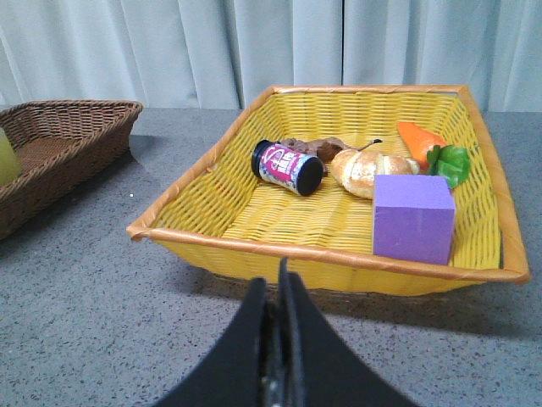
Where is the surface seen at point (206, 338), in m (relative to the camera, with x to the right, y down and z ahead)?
(-0.048, 0.112, 0.324)

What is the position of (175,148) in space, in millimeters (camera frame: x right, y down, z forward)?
(-147, -71, 660)

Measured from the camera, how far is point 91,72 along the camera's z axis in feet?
2.841

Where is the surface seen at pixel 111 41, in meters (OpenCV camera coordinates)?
(-0.304, -0.295, 0.814)

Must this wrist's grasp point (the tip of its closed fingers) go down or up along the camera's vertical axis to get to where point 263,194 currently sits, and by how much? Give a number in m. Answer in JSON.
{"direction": "up", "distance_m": 0.031}

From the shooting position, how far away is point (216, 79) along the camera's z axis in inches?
30.91

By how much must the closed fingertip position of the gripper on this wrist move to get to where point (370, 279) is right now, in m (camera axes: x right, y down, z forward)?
(0.072, 0.031, 0.192)

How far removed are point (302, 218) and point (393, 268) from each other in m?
0.170

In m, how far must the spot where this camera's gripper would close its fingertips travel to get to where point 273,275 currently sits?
0.224

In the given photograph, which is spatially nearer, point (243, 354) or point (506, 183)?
point (243, 354)

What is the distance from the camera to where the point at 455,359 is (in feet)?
0.955

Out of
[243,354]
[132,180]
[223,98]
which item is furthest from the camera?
[223,98]

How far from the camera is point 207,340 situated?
0.323m

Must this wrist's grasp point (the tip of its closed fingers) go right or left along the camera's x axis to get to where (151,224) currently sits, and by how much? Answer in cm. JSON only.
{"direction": "left", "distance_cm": 10.1}

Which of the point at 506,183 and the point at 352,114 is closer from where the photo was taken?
the point at 506,183

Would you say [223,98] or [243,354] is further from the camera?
[223,98]

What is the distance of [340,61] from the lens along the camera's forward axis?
2.343ft

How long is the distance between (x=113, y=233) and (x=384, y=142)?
1.227 ft

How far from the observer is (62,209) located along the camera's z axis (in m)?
0.516

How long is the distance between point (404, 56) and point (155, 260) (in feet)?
1.705

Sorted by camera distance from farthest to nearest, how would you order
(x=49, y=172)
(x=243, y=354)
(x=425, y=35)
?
(x=425, y=35), (x=49, y=172), (x=243, y=354)

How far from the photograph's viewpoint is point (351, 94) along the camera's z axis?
59.8cm

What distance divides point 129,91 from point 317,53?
39.9 cm

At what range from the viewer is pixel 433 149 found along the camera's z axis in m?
0.451

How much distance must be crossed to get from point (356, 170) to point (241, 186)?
13.3cm

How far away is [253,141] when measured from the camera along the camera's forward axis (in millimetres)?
549

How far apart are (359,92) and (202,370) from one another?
0.569m
